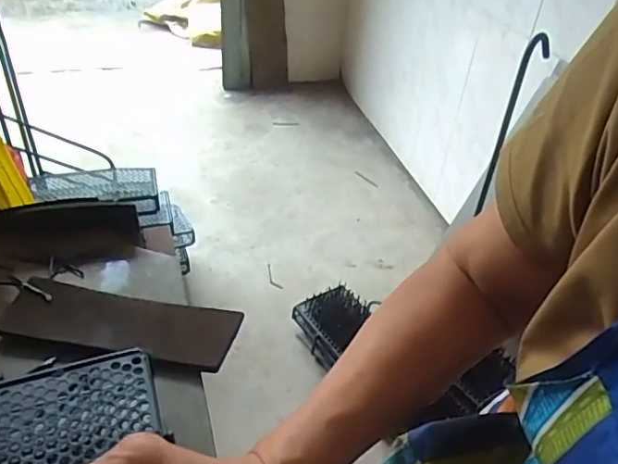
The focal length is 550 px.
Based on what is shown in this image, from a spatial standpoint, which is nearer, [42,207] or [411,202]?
[42,207]

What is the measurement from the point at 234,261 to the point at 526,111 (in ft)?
2.67

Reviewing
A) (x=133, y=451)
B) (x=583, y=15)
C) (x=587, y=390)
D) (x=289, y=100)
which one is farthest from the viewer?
(x=289, y=100)

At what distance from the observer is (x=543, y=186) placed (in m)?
0.30

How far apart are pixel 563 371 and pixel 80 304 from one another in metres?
0.53

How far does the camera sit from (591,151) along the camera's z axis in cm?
25.9

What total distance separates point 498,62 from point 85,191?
3.489 ft

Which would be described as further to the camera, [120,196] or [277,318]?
[277,318]

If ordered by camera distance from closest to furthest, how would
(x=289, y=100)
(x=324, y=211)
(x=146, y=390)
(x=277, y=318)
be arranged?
(x=146, y=390) < (x=277, y=318) < (x=324, y=211) < (x=289, y=100)

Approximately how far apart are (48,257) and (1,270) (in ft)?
0.18

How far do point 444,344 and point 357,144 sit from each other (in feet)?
5.56

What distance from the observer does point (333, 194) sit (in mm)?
1697

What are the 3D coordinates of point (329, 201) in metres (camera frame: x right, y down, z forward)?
(0.064, -0.094, 1.687)

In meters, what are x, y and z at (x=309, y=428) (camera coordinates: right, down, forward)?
(0.000, 0.114, 0.318)

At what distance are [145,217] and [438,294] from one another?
916 mm

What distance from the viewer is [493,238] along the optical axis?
0.35 meters

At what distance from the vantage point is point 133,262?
0.69 m

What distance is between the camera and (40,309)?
24.08 inches

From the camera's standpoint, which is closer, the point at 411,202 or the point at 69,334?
the point at 69,334

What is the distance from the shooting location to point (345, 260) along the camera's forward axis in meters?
1.50

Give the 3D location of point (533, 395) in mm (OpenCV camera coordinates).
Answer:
(116, 85, 283)

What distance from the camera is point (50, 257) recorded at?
685 mm

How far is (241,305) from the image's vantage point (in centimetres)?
137.3
